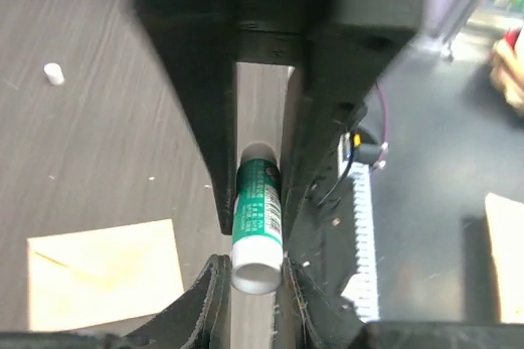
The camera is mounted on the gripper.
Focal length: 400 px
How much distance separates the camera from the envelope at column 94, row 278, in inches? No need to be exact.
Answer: 17 inches
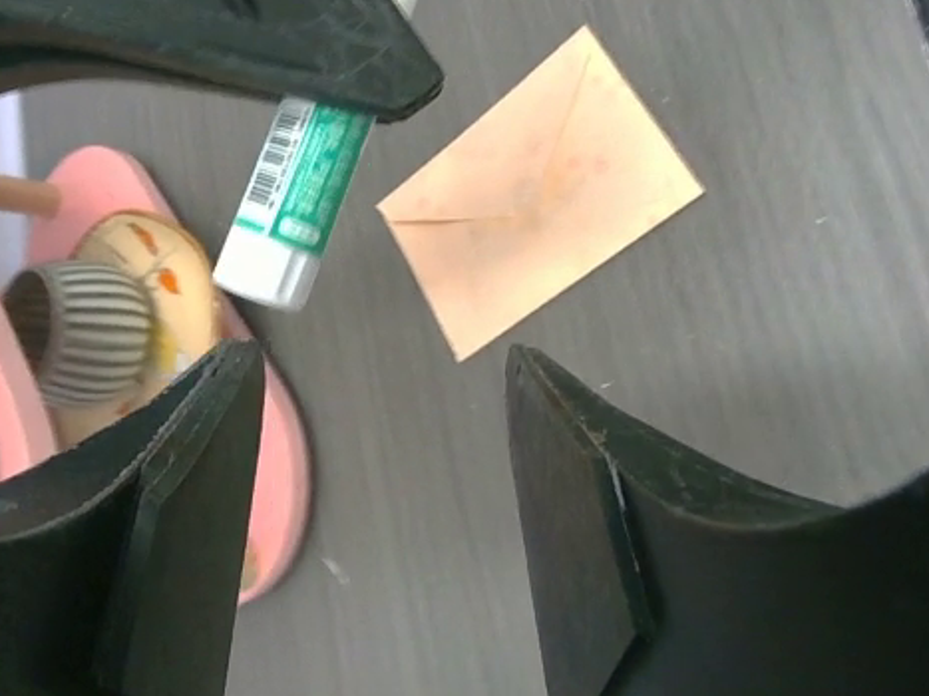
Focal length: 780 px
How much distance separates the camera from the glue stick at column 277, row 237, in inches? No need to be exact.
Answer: 6 inches
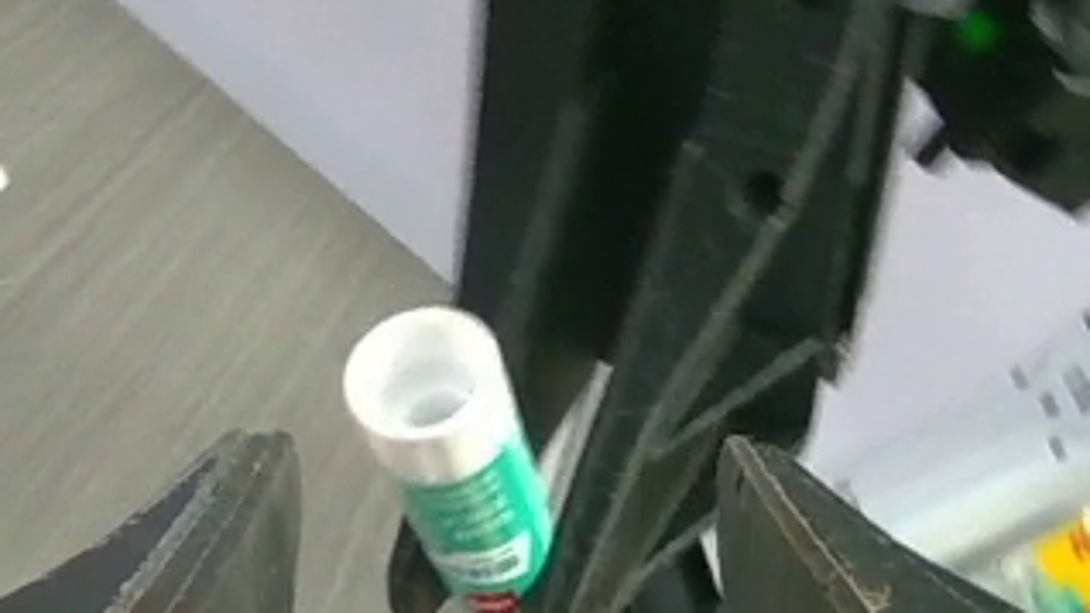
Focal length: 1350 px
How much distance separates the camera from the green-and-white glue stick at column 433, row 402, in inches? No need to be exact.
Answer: 7 inches
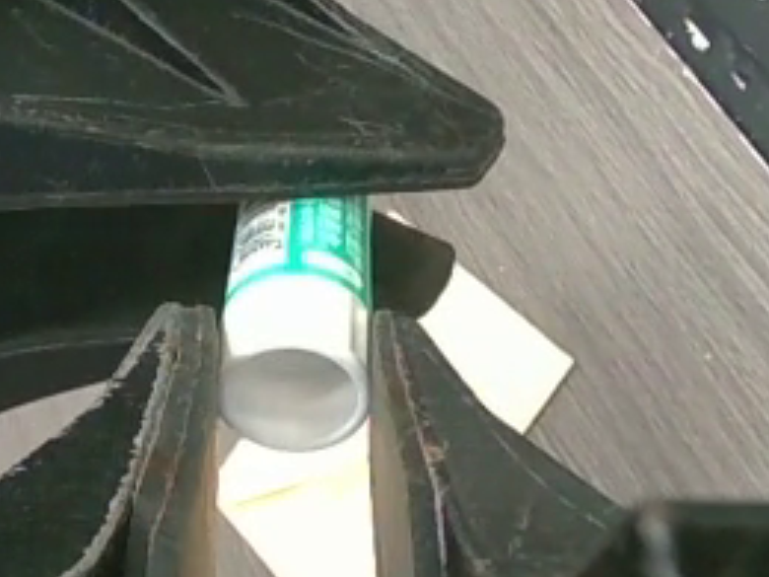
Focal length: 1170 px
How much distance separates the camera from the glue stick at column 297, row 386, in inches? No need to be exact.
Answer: 5 inches
